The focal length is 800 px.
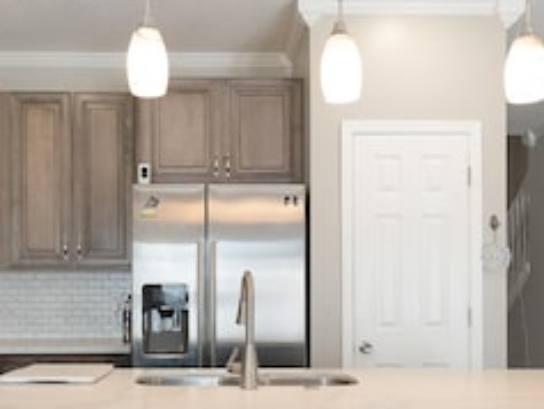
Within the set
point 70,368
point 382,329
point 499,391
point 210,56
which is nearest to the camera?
point 499,391

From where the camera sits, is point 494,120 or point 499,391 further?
point 494,120

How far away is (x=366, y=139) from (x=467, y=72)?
1.96 feet

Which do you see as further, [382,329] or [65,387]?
[382,329]

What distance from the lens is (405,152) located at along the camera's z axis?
13.6 ft

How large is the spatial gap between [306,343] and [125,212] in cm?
139

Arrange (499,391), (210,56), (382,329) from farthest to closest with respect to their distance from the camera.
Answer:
(210,56), (382,329), (499,391)

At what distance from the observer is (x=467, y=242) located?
4.10m

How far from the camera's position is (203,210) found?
4135 millimetres

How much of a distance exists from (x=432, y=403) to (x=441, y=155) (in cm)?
230

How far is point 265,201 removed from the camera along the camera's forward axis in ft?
13.4

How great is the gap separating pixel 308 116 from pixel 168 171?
2.59ft

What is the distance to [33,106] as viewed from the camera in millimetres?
4705

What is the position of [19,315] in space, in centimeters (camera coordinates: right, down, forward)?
(-158, 70, 487)

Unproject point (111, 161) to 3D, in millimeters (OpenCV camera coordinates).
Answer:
(-943, -239, 4691)

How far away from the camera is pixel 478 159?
164 inches

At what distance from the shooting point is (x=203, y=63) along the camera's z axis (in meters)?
4.96

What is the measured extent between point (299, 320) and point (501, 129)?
4.57 feet

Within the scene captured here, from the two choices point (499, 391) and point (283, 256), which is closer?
point (499, 391)

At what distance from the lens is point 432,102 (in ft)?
13.7

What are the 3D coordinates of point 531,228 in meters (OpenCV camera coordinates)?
(2.36, 0.24, 7.51)

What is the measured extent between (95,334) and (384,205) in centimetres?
201

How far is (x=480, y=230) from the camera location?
4106mm
